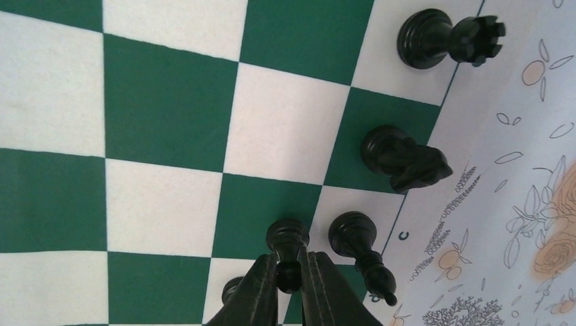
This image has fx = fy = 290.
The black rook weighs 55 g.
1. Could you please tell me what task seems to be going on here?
Moving a chess piece
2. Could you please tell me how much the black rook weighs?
55 g
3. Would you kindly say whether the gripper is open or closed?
Nearly closed, around a piece
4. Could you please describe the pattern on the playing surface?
It has a checkered pattern of green and white squares.
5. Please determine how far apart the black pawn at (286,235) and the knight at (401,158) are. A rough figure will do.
roughly 2 inches
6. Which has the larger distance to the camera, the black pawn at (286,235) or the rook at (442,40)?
the black pawn
